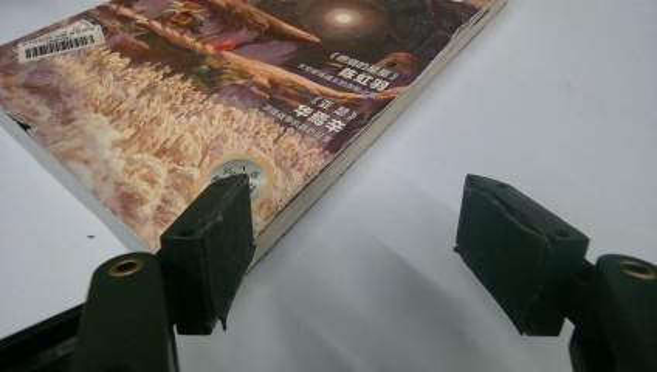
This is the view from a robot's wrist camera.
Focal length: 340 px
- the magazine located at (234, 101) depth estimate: 15.0 cm.
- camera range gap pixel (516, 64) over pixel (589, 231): 5.9 cm.
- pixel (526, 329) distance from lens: 7.1 cm.
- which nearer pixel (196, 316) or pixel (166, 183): Pixel (196, 316).
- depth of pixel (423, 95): 16.9 cm.
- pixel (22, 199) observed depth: 12.8 cm.
